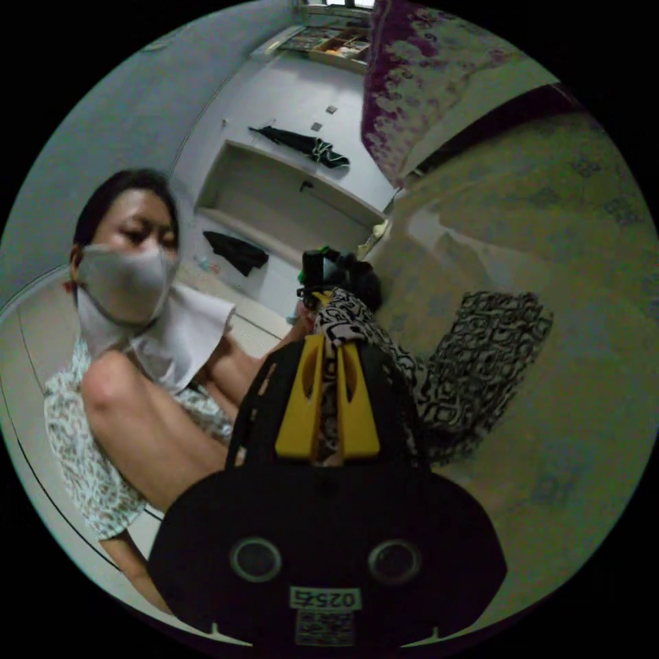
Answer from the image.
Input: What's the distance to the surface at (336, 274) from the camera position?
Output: Around 808 millimeters.
